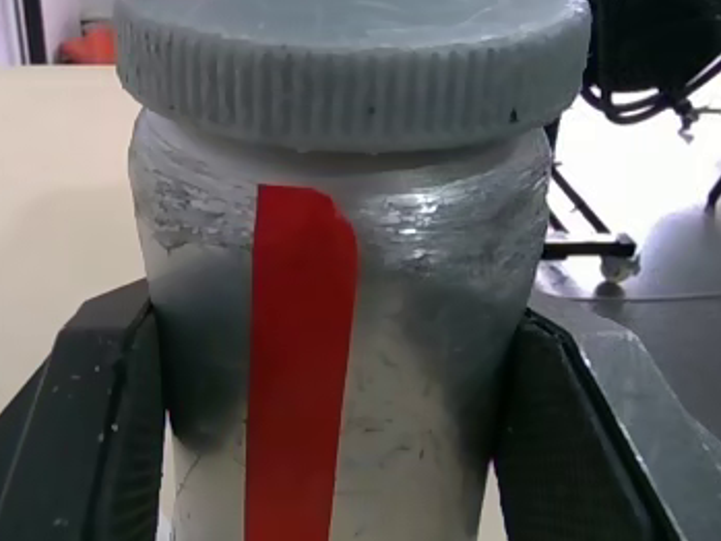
The camera's distance to the jar at 331,438 comes out to 7.8 cm.
In camera coordinates, the surface at 517,519 has a depth of 9.0 cm.
Comparing how far the surface at 310,87 and the surface at 488,405 are from the camera, the nearer is the surface at 310,87.
In camera coordinates, the lid at 352,34 has a depth of 6.6 cm.
From where the picture was taken, the surface at 472,345 is about 7.9 cm away.
The camera depth at the surface at 573,376 is 7.5 cm.
The depth of the surface at 348,416 is 7.7 cm.
